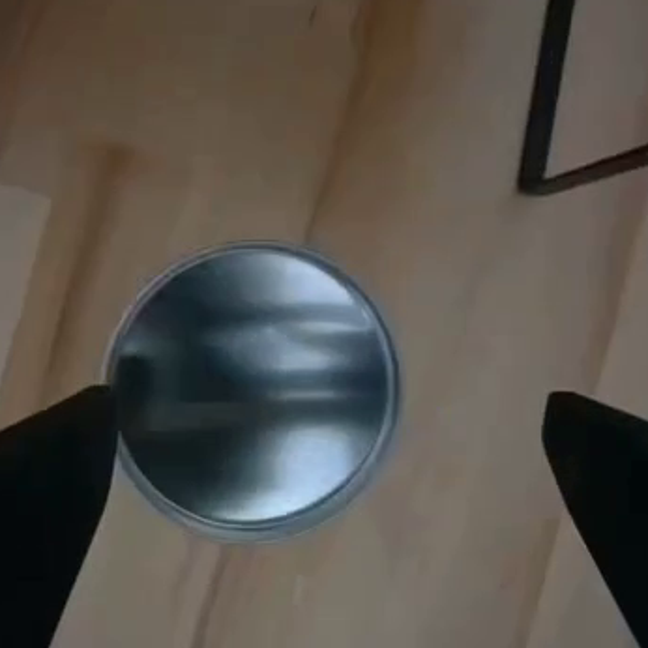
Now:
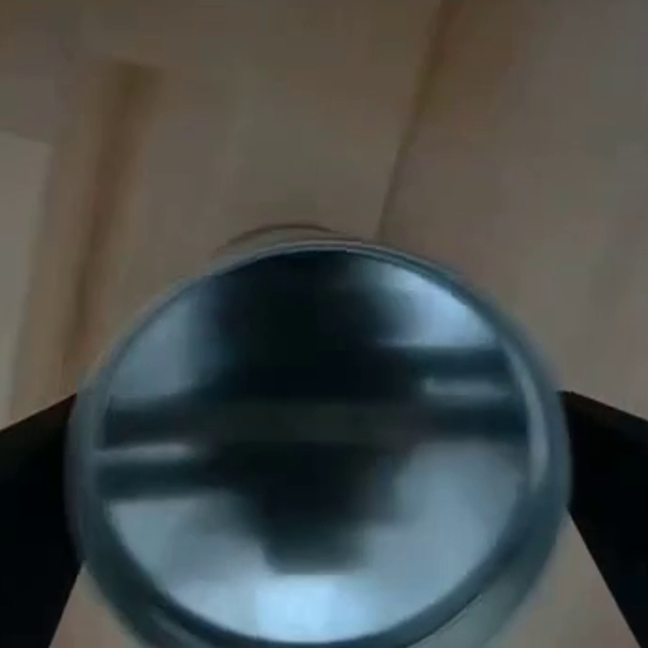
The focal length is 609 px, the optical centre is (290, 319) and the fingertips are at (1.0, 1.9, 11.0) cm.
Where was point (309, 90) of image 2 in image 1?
[247, 170]
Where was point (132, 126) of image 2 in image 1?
[114, 188]
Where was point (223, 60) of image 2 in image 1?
[186, 145]
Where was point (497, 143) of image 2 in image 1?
[380, 215]
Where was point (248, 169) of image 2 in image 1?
[199, 224]
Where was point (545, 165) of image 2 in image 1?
[413, 233]
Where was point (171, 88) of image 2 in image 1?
[147, 163]
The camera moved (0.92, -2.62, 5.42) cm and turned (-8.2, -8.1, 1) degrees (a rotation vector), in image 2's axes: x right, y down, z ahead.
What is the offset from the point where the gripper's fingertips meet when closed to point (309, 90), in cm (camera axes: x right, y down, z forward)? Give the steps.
Same point in image 1: (247, 170)
Lens distortion: small
With the camera's turn undone = (247, 170) rotated by (8.2, 8.1, -1) degrees = (330, 74)
Disparity in x = 330 - 309 = 21 px
Pixels from centre = 330 - 290 = 40 px
Depth = (focal length × move right - pixels from centre × move ahead) / disparity = (609 × 0.92 - 40 × 5.42) / 21 = (560.28 - 216.8) / 21 = 343.48 / 21 = 16.4 cm
Right of the camera = (x - centre x) × depth / focal length = (309 - 290) × 16.4 / 609 = 0.5 cm
Down from the camera = (y - centre y) × depth / focal length = (90 - 319) × 16.4 / 609 = -6.2 cm
Offset = (right, down, depth) - fingertips = (0.5, -6.2, 16.4) - (1.0, 1.9, 11.0) = (-0.5, -8.1, 5.4) cm
Between the fingers? no
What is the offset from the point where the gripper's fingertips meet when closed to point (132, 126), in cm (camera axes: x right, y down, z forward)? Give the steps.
Same point in image 1: (114, 188)
Lens distortion: small
With the camera's turn undone = (114, 188) rotated by (8.2, 8.1, -1) degrees = (196, 101)
Disparity in x = 196 - 132 = 64 px
Pixels from centre = 196 - 290 = -94 px
Depth = (focal length × move right - pixels from centre × move ahead) / disparity = (609 × 0.92 - (-94) × 5.42) / 64 = (560.28 - (-509.48)) / 64 = 1069.76 / 64 = 16.7 cm
Right of the camera = (x - centre x) × depth / focal length = (132 - 290) × 16.7 / 609 = -4.3 cm
Down from the camera = (y - centre y) × depth / focal length = (126 - 319) × 16.7 / 609 = -5.3 cm
Offset = (right, down, depth) - fingertips = (-4.3, -5.3, 16.7) - (1.0, 1.9, 11.0) = (-5.3, -7.2, 5.7) cm
Between the fingers? no
